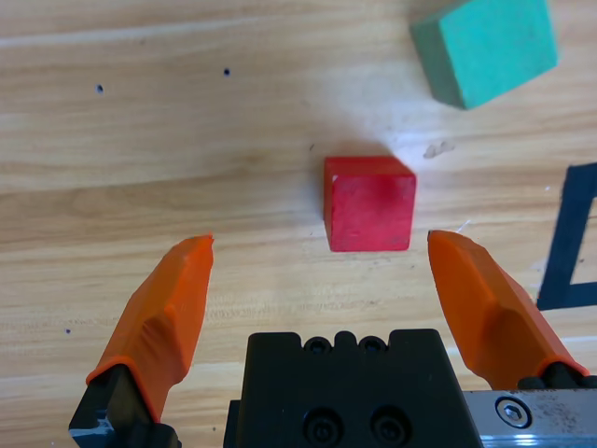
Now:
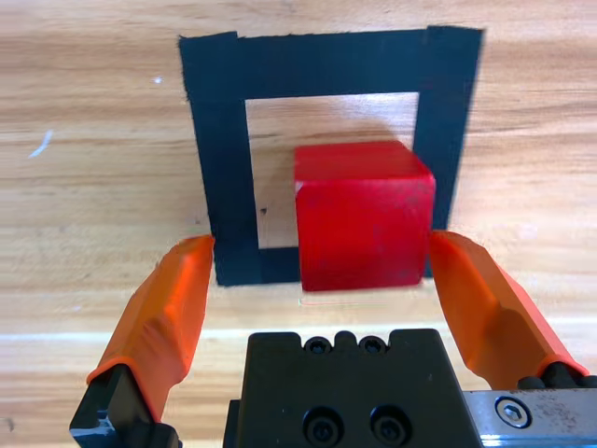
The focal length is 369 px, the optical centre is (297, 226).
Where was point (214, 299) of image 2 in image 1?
hidden
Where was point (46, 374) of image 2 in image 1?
hidden
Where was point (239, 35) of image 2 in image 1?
out of view
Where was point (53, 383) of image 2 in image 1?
hidden
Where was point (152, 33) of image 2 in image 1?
[554, 164]
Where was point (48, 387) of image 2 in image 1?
hidden
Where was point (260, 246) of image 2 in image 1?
[571, 283]
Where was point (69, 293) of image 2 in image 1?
[432, 320]
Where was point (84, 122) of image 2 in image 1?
[493, 213]
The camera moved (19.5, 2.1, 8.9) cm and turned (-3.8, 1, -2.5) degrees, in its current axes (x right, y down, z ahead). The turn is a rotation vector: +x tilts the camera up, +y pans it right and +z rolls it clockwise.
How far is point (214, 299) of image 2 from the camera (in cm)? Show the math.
Match in image 1: hidden, so can't triangulate
Estimated depth ~ 17.4 cm
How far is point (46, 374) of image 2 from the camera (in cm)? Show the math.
Match in image 1: hidden, so can't triangulate
Estimated depth ~ 19.8 cm
